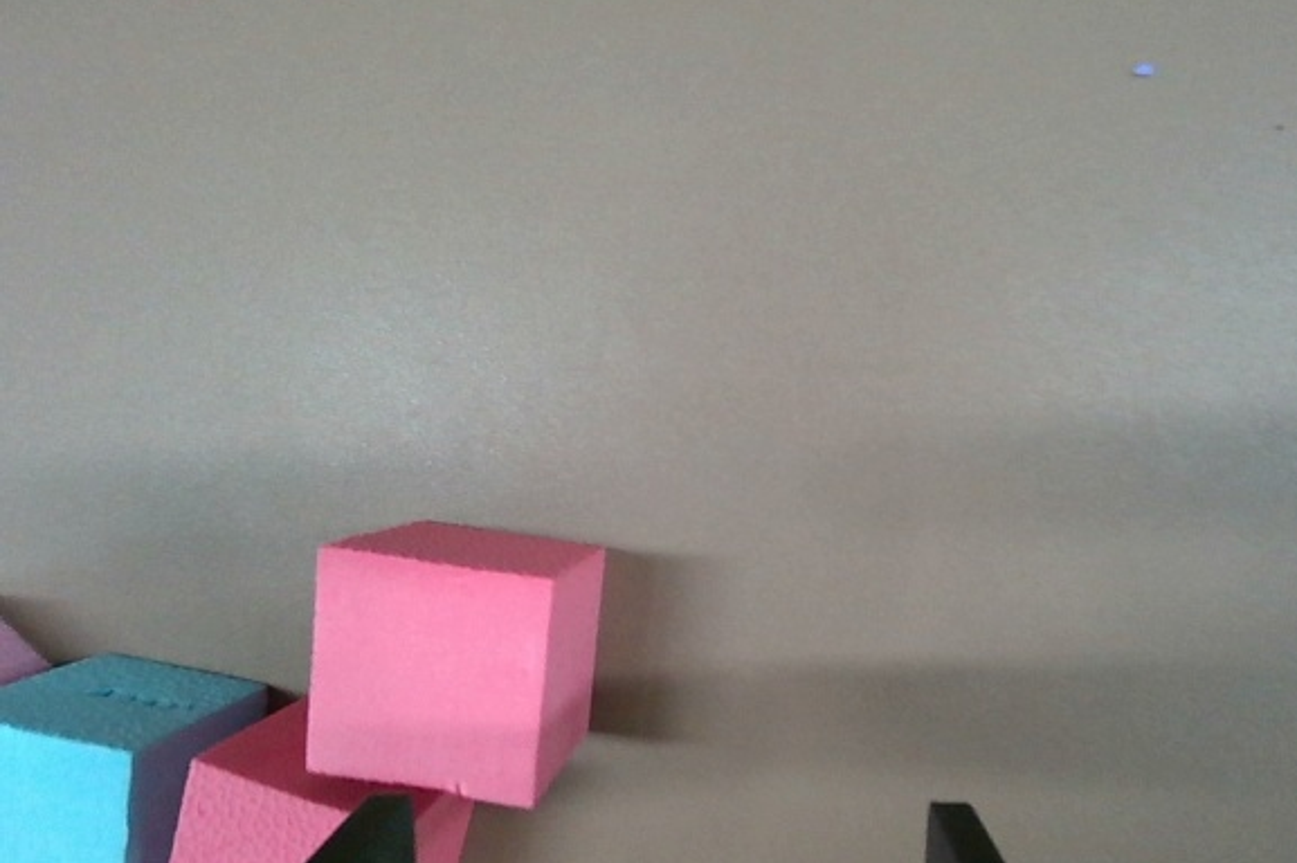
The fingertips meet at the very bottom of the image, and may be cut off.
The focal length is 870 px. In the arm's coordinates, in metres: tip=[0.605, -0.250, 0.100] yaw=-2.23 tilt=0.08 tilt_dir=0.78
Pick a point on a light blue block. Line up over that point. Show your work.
Light blue block: pixel (102, 733)
Spot straight below the gripper: (721, 691)
Offset right in the image ≈ -0.164 m
Offset up in the image ≈ 0.002 m
Image right, in the arm's axes = (cos(yaw), sin(yaw)) = (cos(-2.23), sin(-2.23)) = (-0.612, -0.790)
Image up, in the arm's axes = (-sin(yaw), cos(yaw)) = (0.790, -0.612)
Move = offset right * image right + offset up * image up = -0.164 * (-0.612, -0.790) + 0.002 * (0.790, -0.612) = (0.102, 0.128) m
Goal = tip + move = (0.605, -0.250) + (0.102, 0.128) = (0.707, -0.122) m
Length of the move = sqrt(0.102^2 + 0.128^2) = 0.164 m
Lined up before the move (within 0.02 m)? 0.164 >= 0.02, so no
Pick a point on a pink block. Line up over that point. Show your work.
Pink block: pixel (452, 675)
Spot straight below the gripper: (721, 691)
Offset right in the image ≈ -0.062 m
Offset up in the image ≈ 0.021 m
Image right, in the arm's axes = (cos(yaw), sin(yaw)) = (cos(-2.23), sin(-2.23)) = (-0.612, -0.790)
Image up, in the arm's axes = (-sin(yaw), cos(yaw)) = (0.790, -0.612)
Move = offset right * image right + offset up * image up = -0.062 * (-0.612, -0.790) + 0.021 * (0.790, -0.612) = (0.055, 0.036) m
Goal = tip + move = (0.605, -0.250) + (0.055, 0.036) = (0.660, -0.214) m
Length of the move = sqrt(0.055^2 + 0.036^2) = 0.066 m
Lined up before the move (within 0.02 m)? 0.066 >= 0.02, so no
